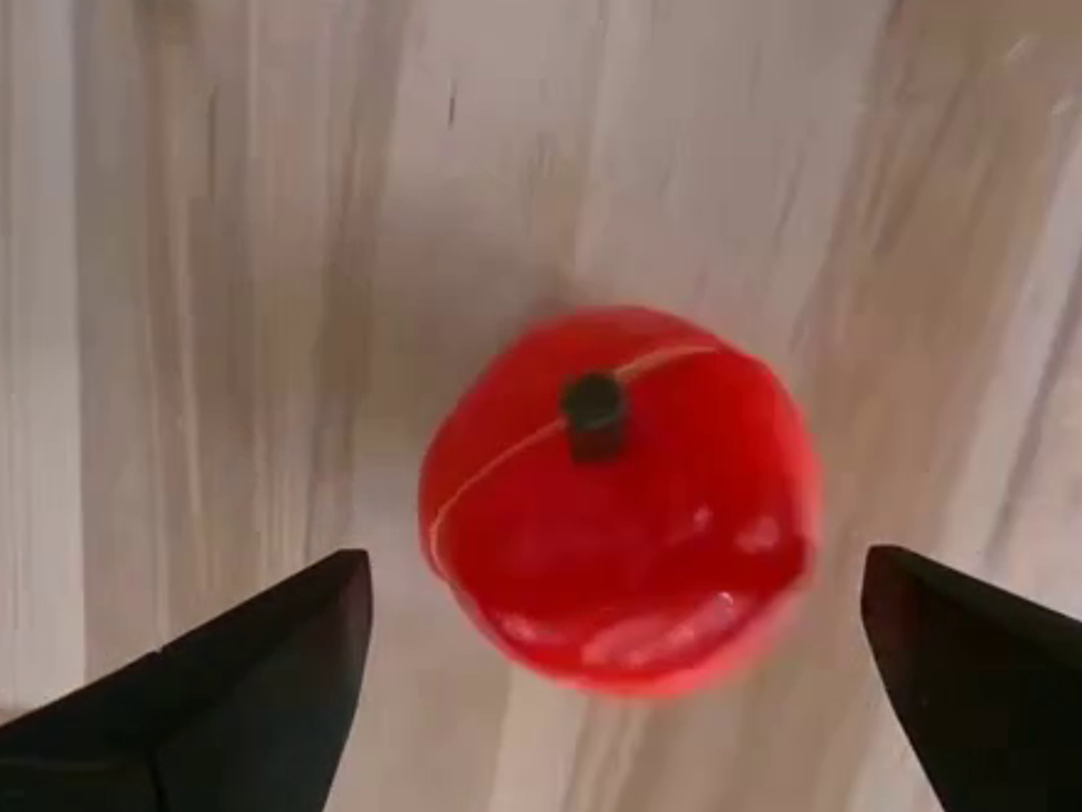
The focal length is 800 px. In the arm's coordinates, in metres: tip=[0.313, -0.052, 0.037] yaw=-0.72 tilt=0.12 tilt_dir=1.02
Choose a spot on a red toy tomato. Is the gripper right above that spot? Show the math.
Red toy tomato: at (616, 500)
Going straight down, the gripper lands at: (626, 582)
Error right in the picture ~ -0.003 m
Error up in the picture ~ 0.014 m
Picture right, in the arm's axes = (cos(yaw), sin(yaw)) = (cos(-0.72), sin(-0.72)) = (0.752, -0.659)
Picture up, in the arm's axes = (-sin(yaw), cos(yaw)) = (0.659, 0.752)
Move = error right * picture right + error up * picture up = -0.003 * (0.752, -0.659) + 0.014 * (0.659, 0.752) = (0.007, 0.013) m
Goal = tip + move = (0.313, -0.052) + (0.007, 0.013) = (0.320, -0.039) m
Length of the move = sqrt(0.007**2 + 0.013**2) = 0.015 m
Lined up (within 0.02 m)? 0.015 < 0.02, so yes
